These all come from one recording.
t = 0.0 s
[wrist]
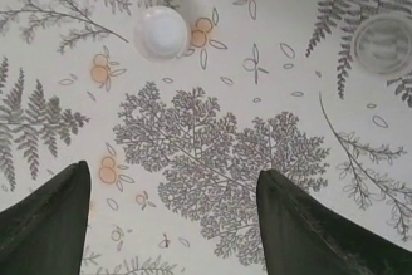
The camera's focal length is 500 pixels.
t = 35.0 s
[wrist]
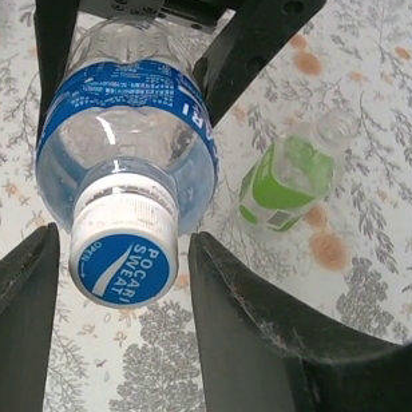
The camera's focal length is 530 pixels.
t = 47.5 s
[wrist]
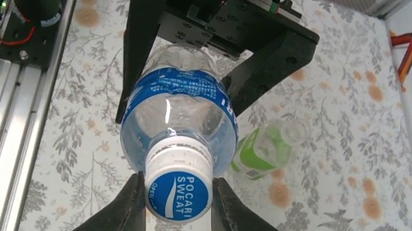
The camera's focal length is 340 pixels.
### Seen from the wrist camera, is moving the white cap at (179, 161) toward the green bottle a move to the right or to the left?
right

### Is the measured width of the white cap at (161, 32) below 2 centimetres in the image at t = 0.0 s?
No.

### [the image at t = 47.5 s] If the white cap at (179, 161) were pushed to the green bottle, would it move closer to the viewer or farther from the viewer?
farther

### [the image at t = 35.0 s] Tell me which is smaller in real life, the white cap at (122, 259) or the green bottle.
white cap

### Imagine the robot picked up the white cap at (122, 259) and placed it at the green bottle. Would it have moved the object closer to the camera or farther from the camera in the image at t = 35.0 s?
farther

